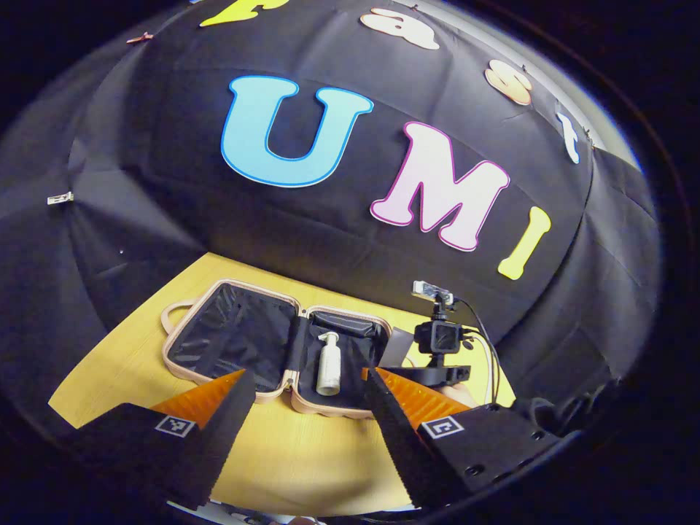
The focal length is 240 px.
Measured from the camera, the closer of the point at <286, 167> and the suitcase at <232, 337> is the suitcase at <232, 337>.
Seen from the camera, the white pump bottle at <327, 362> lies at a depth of 17.8 inches.
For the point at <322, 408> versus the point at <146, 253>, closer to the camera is the point at <322, 408>.
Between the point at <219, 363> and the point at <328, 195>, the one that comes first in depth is the point at <219, 363>.
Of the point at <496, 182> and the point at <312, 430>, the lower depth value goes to the point at <312, 430>.
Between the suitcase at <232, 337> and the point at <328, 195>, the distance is 17.1 inches.
